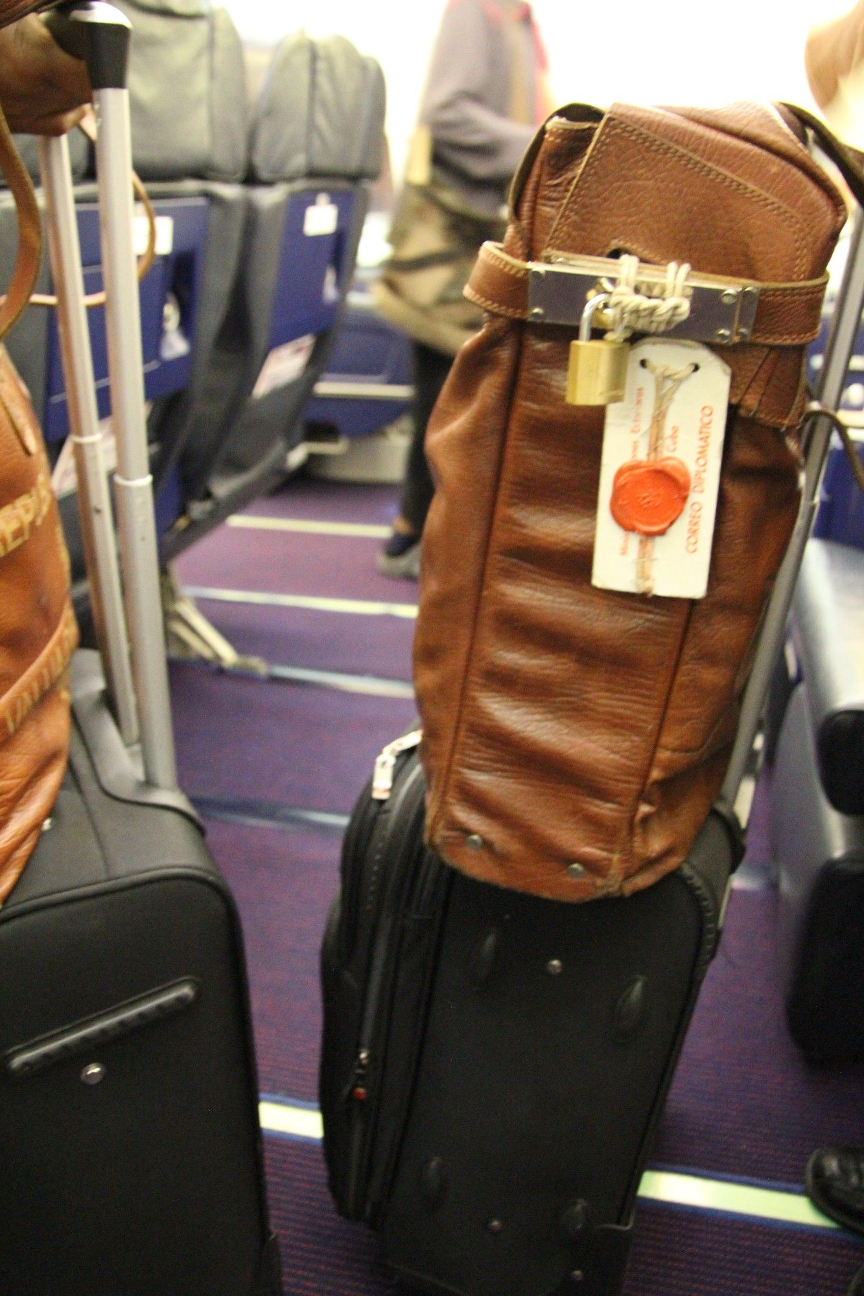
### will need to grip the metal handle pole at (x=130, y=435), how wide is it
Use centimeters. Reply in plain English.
1.9cm wide.

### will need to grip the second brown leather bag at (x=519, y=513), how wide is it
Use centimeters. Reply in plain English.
19.6cm wide.

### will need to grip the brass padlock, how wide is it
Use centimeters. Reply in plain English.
2.9cm wide.

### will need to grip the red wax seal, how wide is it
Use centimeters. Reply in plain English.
4.0cm wide.

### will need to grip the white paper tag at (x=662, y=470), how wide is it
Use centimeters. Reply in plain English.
6.2cm wide.

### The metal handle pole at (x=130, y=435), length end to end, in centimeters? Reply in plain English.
Probably 42.5cm.

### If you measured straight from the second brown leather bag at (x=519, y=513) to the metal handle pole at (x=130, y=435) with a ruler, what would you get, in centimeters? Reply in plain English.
About 25.5cm.

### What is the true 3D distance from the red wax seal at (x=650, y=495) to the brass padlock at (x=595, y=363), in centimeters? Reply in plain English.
roughly 8.3cm

